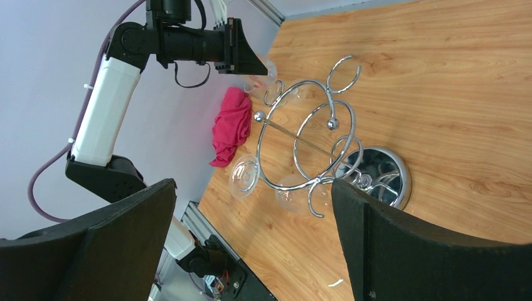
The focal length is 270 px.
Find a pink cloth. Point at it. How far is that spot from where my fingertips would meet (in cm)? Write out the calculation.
Where the fingertips would meet: pixel (252, 184), depth ≈ 14.9 cm
Pink cloth: pixel (231, 126), depth ≈ 85.6 cm
Ahead = object depth - fingertip depth = 85.6 - 14.9 = 70.7 cm
Right of the fingertips ≈ -9.4 cm
Down from the fingertips ≈ -8.9 cm
Straight-line distance = sqrt(ahead^2 + right^2 + down^2) = sqrt(70.7^2 + (-9.4)^2 + (-8.9)^2) = 71.9 cm
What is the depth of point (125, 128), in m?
0.787
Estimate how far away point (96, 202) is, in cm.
79.5
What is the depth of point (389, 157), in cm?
47.7
